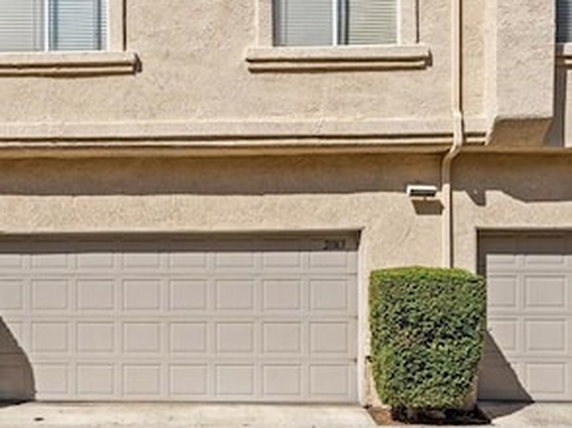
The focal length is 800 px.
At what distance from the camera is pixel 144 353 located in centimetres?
1013

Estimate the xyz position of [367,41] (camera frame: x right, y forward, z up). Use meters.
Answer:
(0.98, 9.84, 2.10)

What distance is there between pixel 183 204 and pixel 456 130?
11.1ft

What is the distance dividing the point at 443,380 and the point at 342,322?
1.47m

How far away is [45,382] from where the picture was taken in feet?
33.0

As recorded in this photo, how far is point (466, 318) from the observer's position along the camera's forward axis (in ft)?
31.0

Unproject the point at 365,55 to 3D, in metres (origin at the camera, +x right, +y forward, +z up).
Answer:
(0.94, 9.69, 1.91)

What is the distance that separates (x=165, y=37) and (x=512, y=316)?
18.1 ft

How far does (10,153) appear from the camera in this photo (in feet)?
31.2

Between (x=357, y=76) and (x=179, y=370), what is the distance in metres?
4.26

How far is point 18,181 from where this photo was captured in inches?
384

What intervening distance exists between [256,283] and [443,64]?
351 cm

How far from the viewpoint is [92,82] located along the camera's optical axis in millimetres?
9487

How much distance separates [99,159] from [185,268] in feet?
5.71

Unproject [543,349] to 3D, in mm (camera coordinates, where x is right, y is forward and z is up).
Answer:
(3149, 10566, -1657)

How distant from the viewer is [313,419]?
9781 millimetres

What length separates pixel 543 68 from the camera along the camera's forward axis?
955cm

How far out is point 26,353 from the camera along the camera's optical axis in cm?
1001
